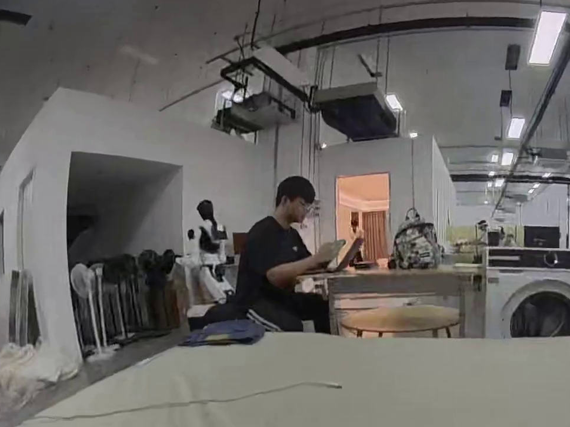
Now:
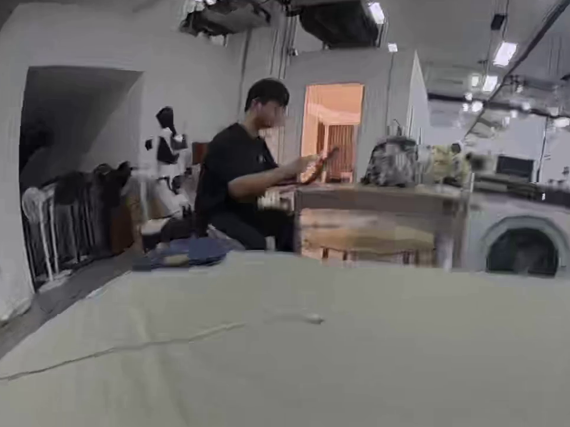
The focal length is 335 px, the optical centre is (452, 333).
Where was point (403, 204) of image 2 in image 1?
[427, 283]
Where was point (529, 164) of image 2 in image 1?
[556, 231]
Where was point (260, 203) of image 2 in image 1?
[297, 289]
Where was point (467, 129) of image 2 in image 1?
[494, 205]
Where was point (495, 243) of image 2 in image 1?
[518, 311]
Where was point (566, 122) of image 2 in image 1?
out of view
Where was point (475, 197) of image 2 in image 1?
[492, 270]
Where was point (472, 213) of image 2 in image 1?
[490, 285]
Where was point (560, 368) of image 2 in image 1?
[559, 414]
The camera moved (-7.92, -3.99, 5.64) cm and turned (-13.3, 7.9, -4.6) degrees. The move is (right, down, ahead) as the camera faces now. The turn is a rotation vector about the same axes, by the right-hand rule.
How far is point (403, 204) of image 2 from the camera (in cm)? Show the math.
Match in image 1: (427, 283)
Lens distortion: too large to triangulate
Depth by eye ≈ 147.6 cm
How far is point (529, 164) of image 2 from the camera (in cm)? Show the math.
Match in image 1: (556, 231)
Lens distortion: too large to triangulate
Depth by eye ≈ 729.0 cm
